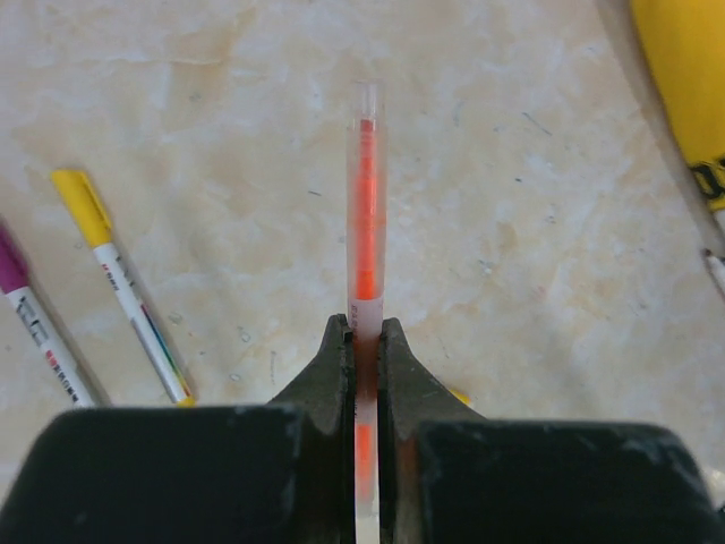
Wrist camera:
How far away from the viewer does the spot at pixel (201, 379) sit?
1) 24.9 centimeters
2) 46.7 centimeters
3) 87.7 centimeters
1) 24.9 centimeters
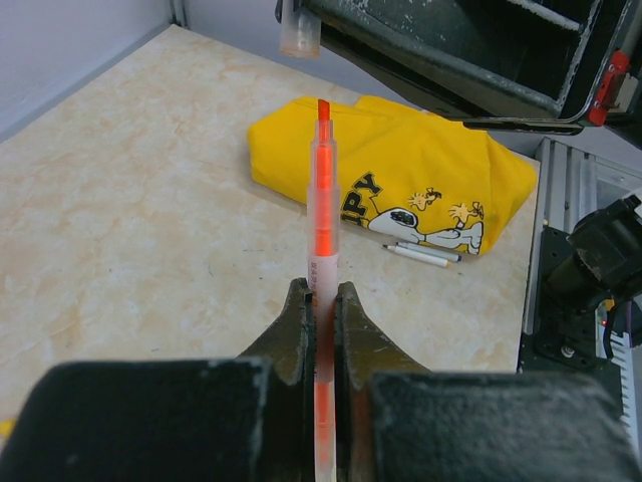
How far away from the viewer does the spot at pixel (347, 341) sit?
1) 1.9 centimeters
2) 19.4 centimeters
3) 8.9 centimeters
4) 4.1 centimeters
3) 8.9 centimeters
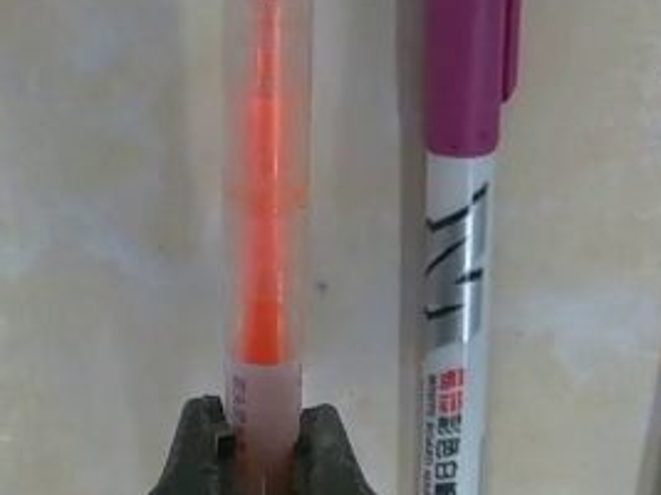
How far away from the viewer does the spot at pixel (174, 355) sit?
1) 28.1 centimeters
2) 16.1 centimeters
2) 16.1 centimeters
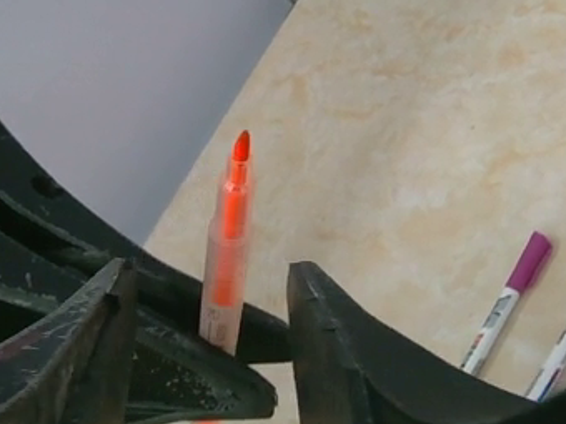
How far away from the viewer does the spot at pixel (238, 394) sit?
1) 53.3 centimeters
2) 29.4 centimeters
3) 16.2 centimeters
3) 16.2 centimeters
